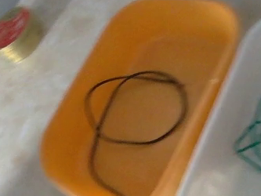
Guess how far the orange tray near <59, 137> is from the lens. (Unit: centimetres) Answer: Around 35.6 centimetres.
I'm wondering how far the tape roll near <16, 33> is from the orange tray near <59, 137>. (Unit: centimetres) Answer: They're about 25.8 centimetres apart.
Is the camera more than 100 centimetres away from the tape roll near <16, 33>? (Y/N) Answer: N
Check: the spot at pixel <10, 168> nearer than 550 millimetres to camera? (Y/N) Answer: Y
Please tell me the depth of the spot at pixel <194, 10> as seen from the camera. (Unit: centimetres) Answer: Depth: 35.2 centimetres.
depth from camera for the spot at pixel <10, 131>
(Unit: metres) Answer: I'd estimate 0.476 metres.
